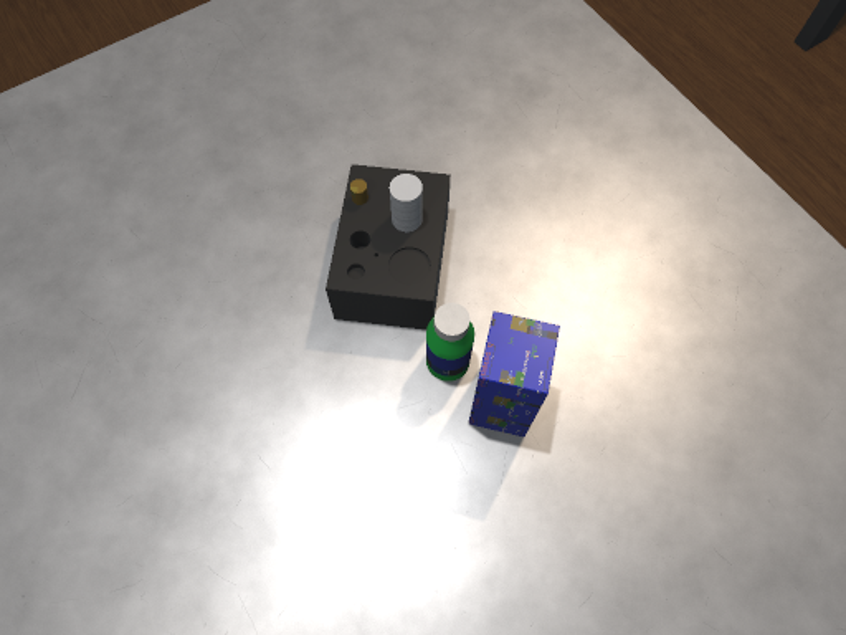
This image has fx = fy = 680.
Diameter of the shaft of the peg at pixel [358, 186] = 0.016 m
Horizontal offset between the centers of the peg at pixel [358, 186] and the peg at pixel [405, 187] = 0.051 m
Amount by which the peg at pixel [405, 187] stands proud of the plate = 0.051 m
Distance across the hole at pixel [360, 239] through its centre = 0.020 m
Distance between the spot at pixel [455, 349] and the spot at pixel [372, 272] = 0.109 m
